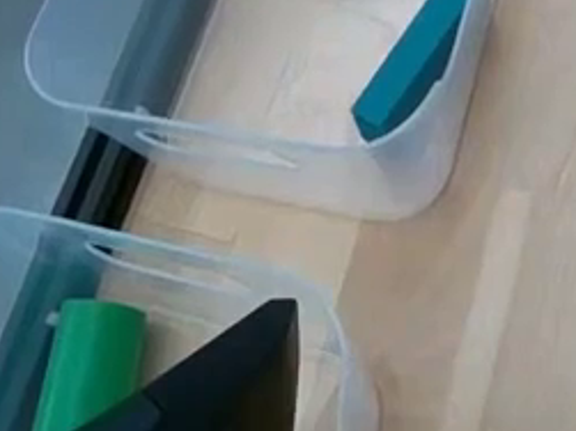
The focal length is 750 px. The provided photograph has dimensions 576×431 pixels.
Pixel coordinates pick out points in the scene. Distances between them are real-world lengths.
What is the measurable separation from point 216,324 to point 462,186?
0.351ft

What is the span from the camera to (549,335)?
0.247m

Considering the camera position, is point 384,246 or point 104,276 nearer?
point 384,246

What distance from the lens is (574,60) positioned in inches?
10.94

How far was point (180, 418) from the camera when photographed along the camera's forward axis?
0.232ft

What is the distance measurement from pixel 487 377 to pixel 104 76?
190 millimetres

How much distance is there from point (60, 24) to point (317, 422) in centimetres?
16.6

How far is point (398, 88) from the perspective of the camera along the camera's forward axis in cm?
26.6

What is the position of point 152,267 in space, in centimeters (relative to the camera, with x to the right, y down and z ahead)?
(-5.3, 2.1, 30.5)

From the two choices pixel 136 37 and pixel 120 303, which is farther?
pixel 136 37

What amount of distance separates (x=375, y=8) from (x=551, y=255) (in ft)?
0.429

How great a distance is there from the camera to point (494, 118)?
28.1cm

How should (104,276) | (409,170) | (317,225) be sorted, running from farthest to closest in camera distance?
(104,276)
(317,225)
(409,170)

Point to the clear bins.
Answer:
(304, 134)

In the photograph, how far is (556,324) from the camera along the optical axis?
248 mm

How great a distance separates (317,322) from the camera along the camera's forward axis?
27.5 centimetres

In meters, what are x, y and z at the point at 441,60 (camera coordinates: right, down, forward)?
(0.057, -0.057, 0.271)

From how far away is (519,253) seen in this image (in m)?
0.260
